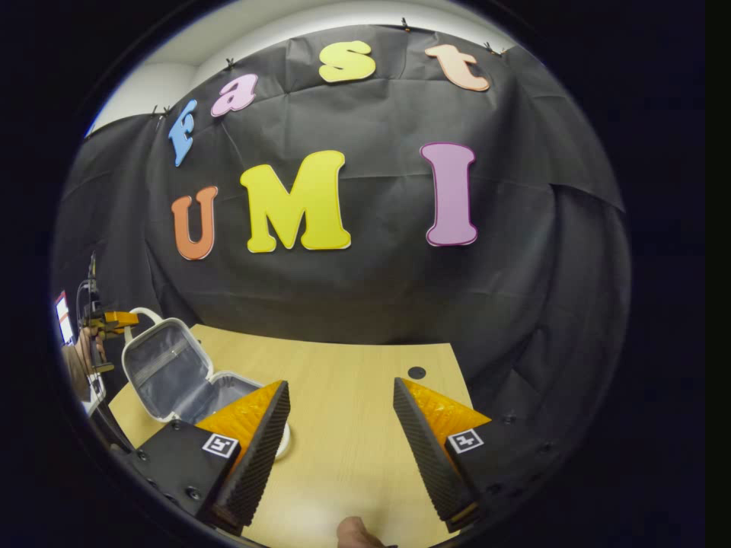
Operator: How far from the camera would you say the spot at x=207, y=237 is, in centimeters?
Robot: About 73.9 cm from the camera.
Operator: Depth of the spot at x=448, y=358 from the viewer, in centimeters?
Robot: That's 70.1 cm.
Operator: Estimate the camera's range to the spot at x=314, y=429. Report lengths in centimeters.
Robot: It's 43.3 cm away.
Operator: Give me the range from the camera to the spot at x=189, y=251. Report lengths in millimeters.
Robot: I'd say 763 mm.
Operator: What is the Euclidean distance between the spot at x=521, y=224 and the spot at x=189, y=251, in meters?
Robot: Estimated: 1.133 m.
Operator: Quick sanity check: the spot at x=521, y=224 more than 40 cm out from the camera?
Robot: Yes
